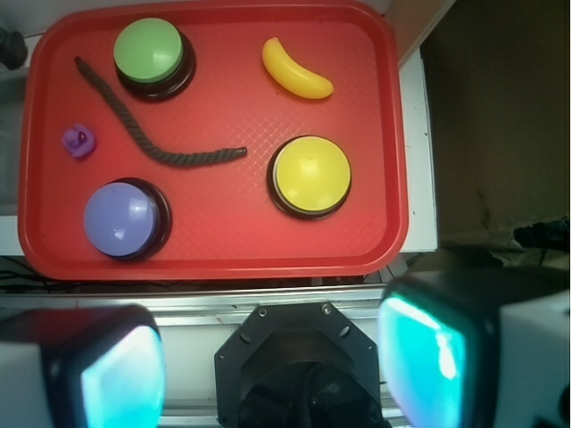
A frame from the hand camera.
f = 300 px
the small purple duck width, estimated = 1.2 inches
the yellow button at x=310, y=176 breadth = 2.9 inches
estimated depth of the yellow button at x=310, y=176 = 11.1 inches
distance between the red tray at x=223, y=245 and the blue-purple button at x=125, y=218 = 3.8 inches
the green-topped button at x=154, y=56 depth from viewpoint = 11.1 inches
